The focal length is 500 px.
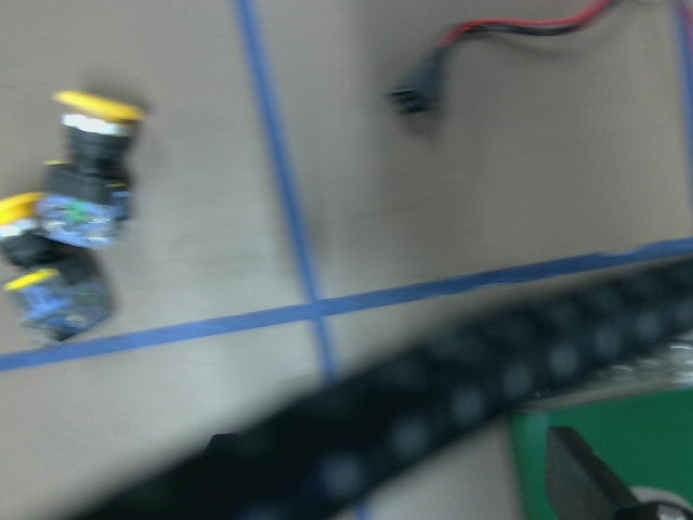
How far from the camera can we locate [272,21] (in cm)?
27.7

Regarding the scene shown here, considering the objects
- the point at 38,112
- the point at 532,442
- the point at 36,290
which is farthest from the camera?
the point at 38,112

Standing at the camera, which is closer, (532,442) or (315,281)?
(532,442)

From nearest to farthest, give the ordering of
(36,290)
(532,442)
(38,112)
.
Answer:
(532,442), (36,290), (38,112)

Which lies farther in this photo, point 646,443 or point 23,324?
point 23,324

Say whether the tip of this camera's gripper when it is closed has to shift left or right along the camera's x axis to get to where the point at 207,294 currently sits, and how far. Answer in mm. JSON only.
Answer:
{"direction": "left", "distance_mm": 97}

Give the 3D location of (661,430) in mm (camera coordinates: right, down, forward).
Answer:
(150, 81, 240)

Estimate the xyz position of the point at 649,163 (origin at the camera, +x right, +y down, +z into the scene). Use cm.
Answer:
(17.5, -5.8, 29.3)

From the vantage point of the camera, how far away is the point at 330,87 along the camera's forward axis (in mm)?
283

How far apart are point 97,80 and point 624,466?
0.343 meters

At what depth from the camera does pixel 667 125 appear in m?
0.290

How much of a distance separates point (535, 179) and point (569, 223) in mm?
34

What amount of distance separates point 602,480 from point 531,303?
19.7 centimetres

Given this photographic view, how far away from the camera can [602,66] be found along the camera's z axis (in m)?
0.284

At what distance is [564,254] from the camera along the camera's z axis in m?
0.300

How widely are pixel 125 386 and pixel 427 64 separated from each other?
26.0cm

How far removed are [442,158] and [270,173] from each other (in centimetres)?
10.0

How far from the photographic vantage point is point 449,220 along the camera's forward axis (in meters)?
0.296

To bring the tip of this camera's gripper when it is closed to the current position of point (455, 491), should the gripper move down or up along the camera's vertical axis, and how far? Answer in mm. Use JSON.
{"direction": "down", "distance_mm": 87}

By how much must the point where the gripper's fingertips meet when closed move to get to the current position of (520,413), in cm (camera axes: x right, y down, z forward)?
(6.9, 1.5, 8.0)

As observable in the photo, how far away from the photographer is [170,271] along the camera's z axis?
0.977 feet

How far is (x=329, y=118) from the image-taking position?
11.25 inches

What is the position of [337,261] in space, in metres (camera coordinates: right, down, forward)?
(-0.007, 0.000, 0.298)

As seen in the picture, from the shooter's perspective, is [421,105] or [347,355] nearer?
[421,105]

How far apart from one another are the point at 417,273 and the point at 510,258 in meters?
0.056

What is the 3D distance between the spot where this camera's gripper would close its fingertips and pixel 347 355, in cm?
14.7

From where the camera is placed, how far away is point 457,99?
0.936 feet
